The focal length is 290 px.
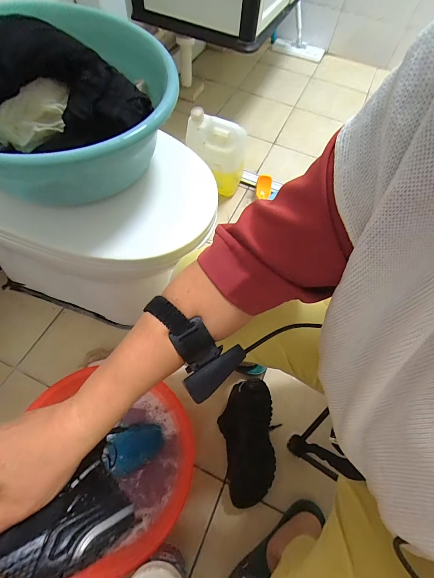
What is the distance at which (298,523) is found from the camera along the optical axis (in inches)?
23.61

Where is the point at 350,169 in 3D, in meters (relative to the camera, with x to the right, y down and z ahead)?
(0.090, -0.081, 0.195)

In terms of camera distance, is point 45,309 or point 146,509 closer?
point 146,509

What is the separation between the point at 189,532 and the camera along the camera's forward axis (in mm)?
644

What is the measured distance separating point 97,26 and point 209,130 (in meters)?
0.453

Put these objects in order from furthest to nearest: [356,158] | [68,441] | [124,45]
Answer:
[124,45] > [68,441] > [356,158]

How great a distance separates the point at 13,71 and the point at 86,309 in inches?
23.68

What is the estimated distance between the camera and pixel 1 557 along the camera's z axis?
0.207 meters

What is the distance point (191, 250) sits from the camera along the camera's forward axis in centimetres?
49.4

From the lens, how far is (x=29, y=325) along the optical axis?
851mm

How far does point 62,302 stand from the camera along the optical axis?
2.850 ft

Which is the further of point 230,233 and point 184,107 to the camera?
point 184,107

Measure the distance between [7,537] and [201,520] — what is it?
0.576 m

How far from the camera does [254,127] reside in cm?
152.2

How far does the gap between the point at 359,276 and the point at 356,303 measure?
29mm

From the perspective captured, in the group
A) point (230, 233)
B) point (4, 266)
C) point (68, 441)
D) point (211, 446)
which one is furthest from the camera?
point (4, 266)

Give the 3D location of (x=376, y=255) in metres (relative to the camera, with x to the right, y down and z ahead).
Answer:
(0.105, -0.022, 0.191)

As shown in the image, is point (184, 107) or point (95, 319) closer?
point (95, 319)

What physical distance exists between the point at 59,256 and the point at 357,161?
44.2 cm

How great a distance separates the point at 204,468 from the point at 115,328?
443mm

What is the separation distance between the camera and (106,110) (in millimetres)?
358

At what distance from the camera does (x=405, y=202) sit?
0.163m

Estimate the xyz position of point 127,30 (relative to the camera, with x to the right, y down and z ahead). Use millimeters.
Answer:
(-137, -393, 442)
